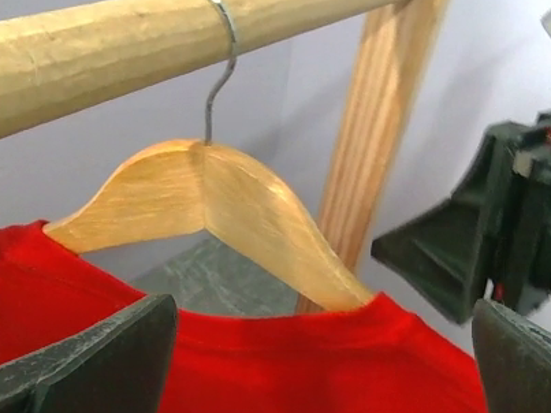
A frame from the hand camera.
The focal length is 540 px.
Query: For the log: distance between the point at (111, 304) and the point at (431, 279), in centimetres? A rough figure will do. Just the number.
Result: 17
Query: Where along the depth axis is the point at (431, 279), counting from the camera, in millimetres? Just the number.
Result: 281
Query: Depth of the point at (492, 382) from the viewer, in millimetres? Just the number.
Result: 121
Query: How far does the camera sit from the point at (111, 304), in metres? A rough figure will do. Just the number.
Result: 0.29
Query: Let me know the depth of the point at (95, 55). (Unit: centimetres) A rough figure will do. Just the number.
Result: 16
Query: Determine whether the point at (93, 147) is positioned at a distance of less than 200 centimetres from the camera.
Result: yes
